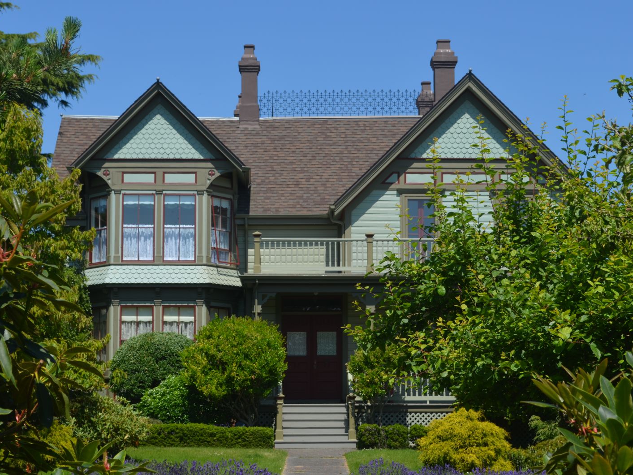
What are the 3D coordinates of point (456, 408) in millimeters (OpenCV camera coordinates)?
(1717, 2087, 9869)

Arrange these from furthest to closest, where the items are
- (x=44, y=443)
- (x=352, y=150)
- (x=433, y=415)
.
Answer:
(x=352, y=150), (x=433, y=415), (x=44, y=443)

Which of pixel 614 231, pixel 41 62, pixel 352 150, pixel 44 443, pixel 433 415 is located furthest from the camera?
pixel 352 150

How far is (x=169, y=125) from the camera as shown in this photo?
23098 mm

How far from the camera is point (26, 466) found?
4.64 m

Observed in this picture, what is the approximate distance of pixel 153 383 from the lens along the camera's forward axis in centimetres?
2135

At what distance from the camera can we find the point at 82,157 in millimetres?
22471

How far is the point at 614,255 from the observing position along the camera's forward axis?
722 cm

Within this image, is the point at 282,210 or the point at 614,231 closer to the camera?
the point at 614,231

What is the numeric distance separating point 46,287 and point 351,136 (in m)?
23.6

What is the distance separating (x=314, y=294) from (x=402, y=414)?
4.96 meters

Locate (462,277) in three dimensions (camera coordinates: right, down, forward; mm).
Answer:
(1722, 474, 9533)

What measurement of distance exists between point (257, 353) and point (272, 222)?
5.44 meters

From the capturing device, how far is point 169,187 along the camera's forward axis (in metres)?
22.9

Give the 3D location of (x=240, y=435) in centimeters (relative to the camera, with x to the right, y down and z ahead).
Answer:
(-183, 475, 1924)

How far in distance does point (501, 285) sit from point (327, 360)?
16.5 m

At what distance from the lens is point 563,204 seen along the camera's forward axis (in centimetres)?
934

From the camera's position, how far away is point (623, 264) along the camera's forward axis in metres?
6.90

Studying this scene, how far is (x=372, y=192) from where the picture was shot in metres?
23.9

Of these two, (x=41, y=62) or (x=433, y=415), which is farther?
(x=433, y=415)

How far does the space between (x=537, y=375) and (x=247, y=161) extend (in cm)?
1988

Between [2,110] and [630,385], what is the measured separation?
14433 mm

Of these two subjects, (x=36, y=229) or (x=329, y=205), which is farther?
(x=329, y=205)
